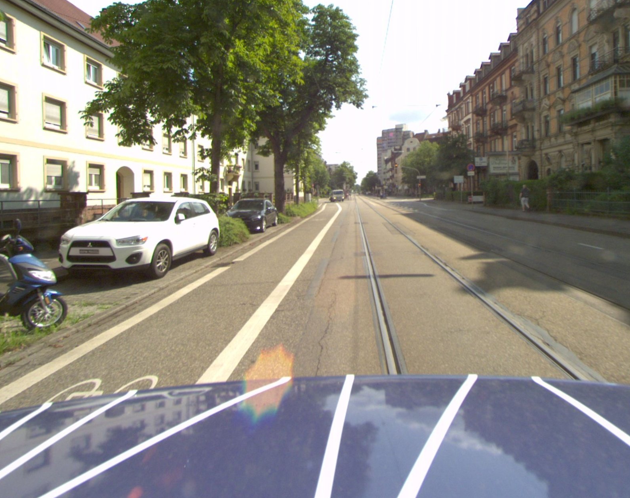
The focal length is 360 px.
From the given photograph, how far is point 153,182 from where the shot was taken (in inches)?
1076

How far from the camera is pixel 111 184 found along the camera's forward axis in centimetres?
2281

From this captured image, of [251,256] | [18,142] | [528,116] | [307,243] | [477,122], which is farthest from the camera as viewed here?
[477,122]

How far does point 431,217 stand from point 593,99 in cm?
1309

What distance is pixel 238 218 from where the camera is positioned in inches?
600

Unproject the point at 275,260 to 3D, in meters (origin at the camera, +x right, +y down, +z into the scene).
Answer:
(-0.98, 0.26, 9.87)

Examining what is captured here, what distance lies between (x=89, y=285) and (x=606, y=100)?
26400 mm

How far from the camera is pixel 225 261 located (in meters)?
10.4

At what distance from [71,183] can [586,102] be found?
1218 inches

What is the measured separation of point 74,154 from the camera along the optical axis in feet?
65.2

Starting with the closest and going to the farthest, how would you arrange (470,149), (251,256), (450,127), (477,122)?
(251,256)
(470,149)
(477,122)
(450,127)

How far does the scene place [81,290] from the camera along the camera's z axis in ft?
25.0

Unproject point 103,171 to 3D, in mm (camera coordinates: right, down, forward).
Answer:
(-12184, -4615, 22104)

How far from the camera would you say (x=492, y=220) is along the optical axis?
18390mm

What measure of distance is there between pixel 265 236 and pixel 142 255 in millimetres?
8207

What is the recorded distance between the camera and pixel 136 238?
732 cm

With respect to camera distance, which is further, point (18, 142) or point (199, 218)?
point (18, 142)

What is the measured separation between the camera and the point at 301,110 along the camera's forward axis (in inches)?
943

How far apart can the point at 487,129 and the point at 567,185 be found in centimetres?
2877

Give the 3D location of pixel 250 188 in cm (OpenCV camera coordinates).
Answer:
(-884, -869, 5150)

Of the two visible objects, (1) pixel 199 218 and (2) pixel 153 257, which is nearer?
(2) pixel 153 257

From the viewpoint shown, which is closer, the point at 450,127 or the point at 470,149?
the point at 470,149

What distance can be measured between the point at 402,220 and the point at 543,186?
29.0 feet
